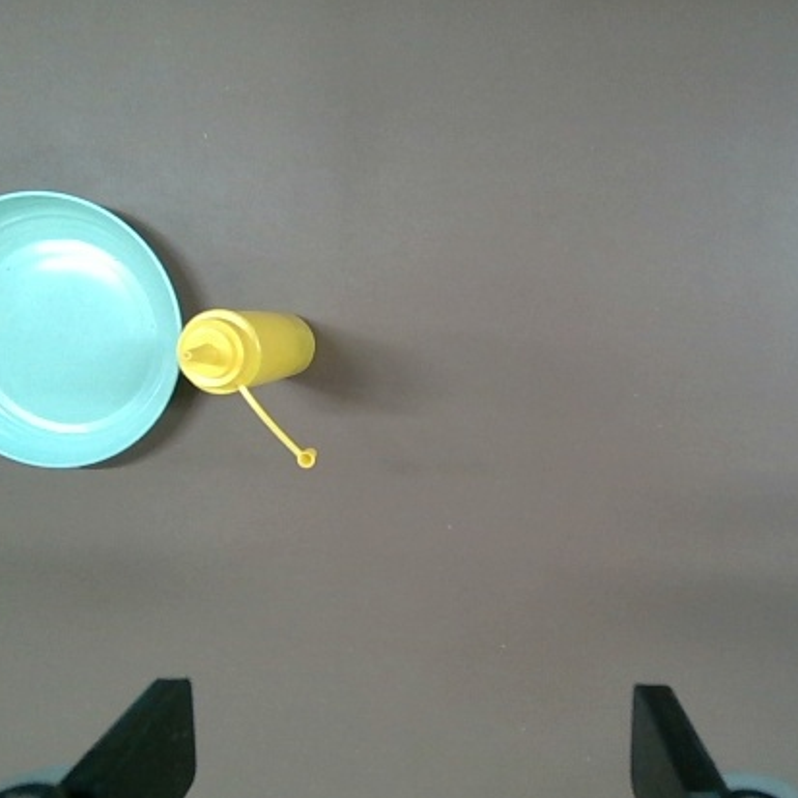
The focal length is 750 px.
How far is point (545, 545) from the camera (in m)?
0.57
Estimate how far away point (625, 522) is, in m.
0.57
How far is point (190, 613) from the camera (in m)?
0.59
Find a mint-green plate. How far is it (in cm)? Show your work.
Position in the image: (45, 329)
Edge pixels: (35, 464), (56, 194)
Apparent span = sqrt((56 - 35)^2 + (464 - 194)^2) = 271 px
Real span: about 19.8 cm
Distance from the camera = focal length * real span / apparent span = 750 * 19.8 / 271 = 54.8 cm
